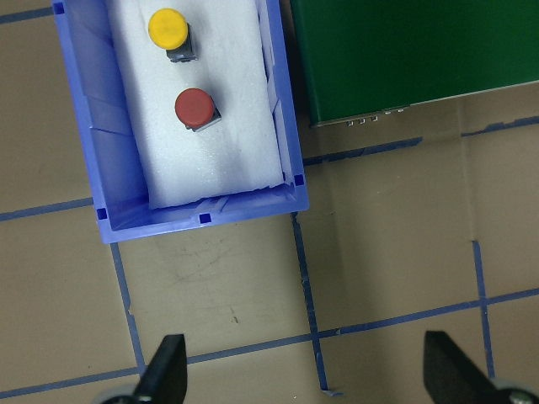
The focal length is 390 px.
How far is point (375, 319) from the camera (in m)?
0.541
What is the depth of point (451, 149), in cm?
52.0
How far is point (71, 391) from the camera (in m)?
0.531
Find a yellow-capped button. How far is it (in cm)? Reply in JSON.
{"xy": [168, 29], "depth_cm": 38.3}
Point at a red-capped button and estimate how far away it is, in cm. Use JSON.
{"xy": [194, 107], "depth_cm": 39.2}
